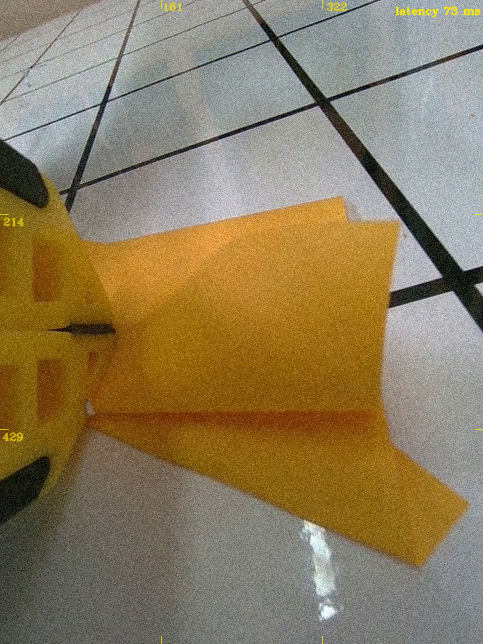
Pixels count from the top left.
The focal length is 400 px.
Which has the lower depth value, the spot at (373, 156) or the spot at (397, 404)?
The spot at (397, 404) is closer.
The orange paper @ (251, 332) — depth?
7.5 cm.
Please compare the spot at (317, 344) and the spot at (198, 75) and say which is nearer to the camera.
Pretty sure it's the spot at (317, 344).
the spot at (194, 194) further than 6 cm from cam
yes
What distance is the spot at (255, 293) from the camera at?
I'd estimate 8.1 cm.
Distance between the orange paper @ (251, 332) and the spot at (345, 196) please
Approximately 5.0 cm.
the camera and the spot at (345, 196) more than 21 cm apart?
no
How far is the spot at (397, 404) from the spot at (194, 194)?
I get 9.1 cm.
